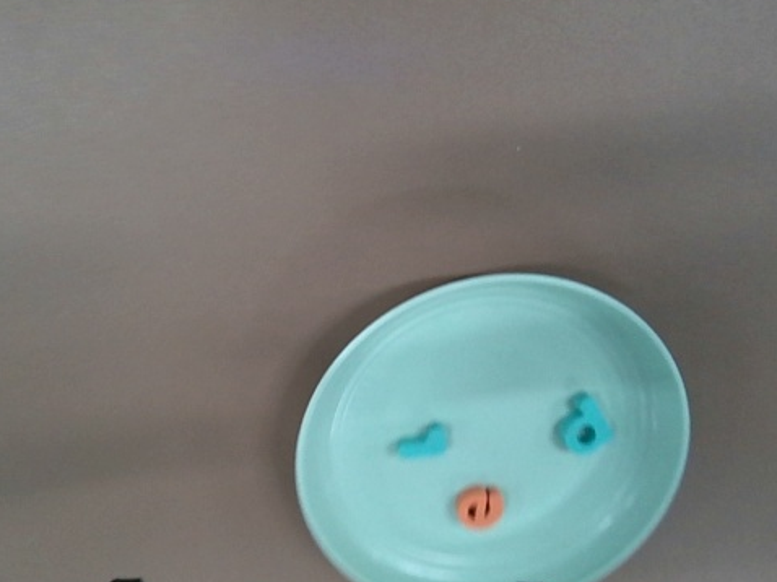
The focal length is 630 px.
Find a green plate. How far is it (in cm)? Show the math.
Position in the image: (504, 342)
Endpoints: (300, 501), (685, 389)
Apparent size = √((685 − 300)² + (501 − 389)²) = 401 px
Physical size ≈ 19.8 cm
Depth = focal length × physical size ÷ apparent size = 630 × 19.8 ÷ 401 = 31.1 cm
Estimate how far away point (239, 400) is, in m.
0.323
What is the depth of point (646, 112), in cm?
27.9
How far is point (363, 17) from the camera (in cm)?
25.8
